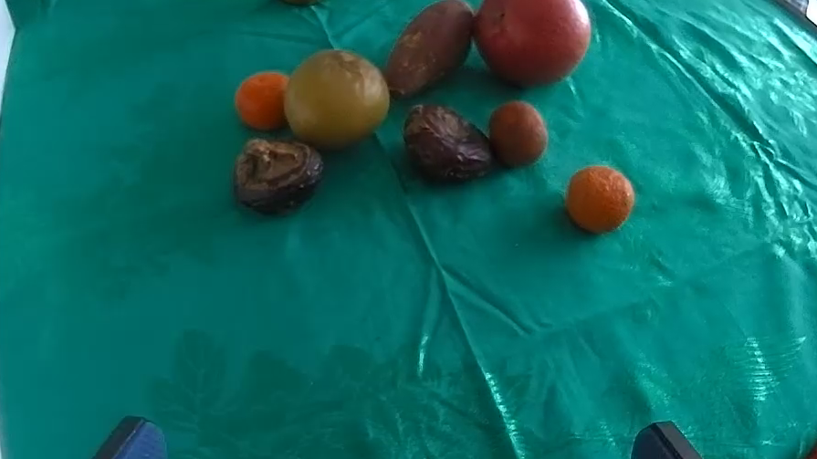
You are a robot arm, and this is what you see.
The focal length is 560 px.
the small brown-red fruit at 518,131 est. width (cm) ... 2.8
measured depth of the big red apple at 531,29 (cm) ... 28.2
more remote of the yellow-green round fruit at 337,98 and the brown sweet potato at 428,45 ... brown sweet potato
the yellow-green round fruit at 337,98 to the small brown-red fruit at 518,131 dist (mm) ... 87
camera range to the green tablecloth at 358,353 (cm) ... 21.3
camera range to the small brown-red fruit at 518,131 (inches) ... 10.2
